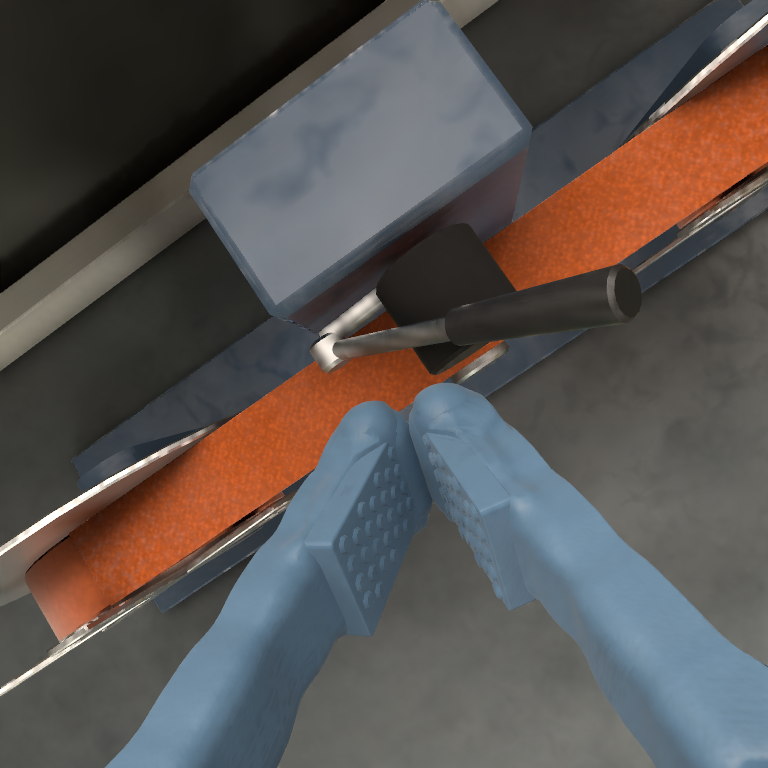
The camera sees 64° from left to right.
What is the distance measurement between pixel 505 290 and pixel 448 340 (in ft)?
0.12

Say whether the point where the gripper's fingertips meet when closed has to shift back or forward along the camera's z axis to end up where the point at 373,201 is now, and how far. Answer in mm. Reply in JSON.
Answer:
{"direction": "forward", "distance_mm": 91}

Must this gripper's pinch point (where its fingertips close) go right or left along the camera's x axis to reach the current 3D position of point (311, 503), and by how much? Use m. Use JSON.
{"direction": "left", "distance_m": 0.021}

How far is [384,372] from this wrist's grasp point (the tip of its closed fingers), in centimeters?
17.0

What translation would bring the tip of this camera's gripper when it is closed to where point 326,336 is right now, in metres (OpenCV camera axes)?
(-0.031, -0.032, 0.106)

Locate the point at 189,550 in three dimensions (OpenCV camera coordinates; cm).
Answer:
(-10.0, 8.6, 31.5)

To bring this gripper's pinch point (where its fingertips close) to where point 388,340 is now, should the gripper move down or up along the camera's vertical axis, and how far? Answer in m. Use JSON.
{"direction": "up", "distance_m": 0.029}

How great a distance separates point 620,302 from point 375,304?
0.11 meters

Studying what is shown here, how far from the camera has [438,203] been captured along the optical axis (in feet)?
0.74

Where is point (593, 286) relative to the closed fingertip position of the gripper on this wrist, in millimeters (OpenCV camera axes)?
(42, -37, 10)

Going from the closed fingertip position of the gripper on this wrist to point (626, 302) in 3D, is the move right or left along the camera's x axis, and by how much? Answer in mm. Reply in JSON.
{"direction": "right", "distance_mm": 49}

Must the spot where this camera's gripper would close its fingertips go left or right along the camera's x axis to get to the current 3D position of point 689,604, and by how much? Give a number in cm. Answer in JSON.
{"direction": "right", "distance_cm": 2.6}

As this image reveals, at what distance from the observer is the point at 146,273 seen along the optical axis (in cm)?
62.5

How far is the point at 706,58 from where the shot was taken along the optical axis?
0.35m

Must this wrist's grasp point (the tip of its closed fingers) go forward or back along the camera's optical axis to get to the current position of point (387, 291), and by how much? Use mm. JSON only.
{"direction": "forward", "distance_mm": 87}

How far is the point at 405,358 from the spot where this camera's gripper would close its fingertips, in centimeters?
17.0

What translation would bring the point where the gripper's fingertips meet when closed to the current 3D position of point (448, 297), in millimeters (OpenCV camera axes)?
(14, -43, 75)

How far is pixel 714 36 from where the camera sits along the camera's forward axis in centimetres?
34.1

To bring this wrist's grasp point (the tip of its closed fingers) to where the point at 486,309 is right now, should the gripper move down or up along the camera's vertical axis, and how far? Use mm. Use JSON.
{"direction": "up", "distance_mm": 35}

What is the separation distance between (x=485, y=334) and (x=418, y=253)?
50mm
